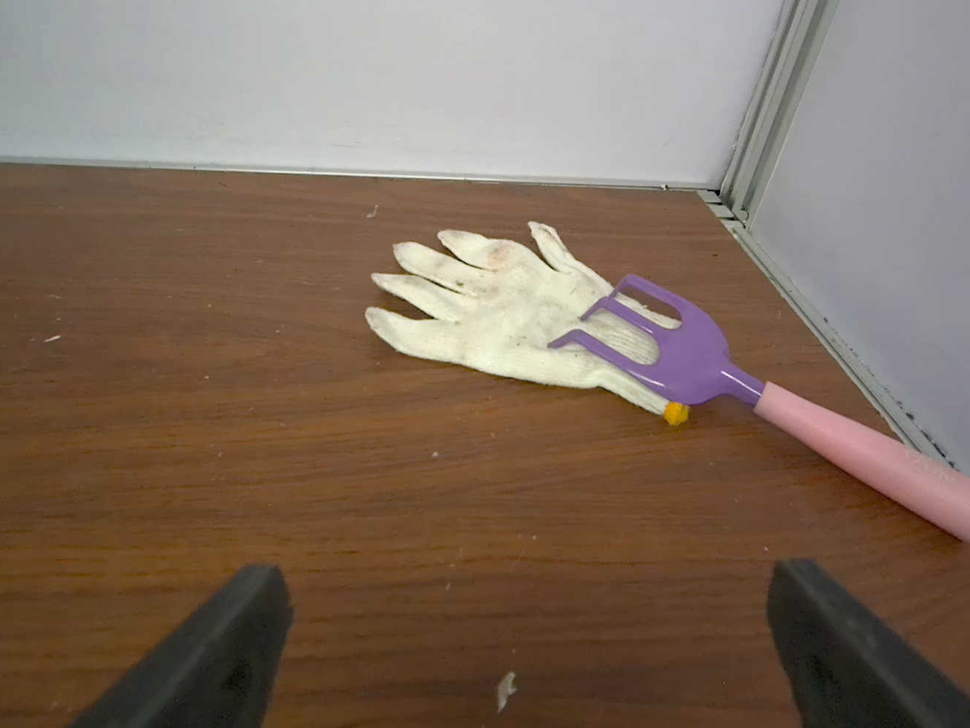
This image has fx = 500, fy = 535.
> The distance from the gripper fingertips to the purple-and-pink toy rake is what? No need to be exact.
0.21 m
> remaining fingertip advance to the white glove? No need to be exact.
0.22 m
